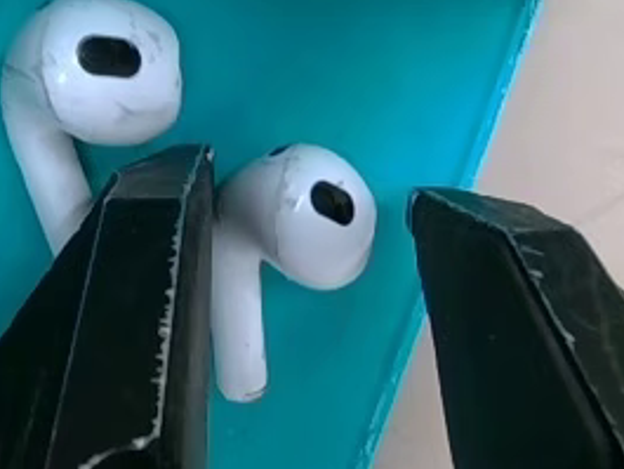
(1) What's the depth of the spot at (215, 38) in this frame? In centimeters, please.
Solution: 10.0 cm.
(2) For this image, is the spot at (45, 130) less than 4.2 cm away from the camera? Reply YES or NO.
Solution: NO.
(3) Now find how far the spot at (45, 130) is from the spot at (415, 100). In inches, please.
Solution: 1.7 in.
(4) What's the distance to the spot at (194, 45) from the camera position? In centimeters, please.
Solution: 10.0 cm.
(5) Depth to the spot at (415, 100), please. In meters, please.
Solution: 0.109 m.
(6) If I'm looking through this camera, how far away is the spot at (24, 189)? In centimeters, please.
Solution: 9.9 cm.
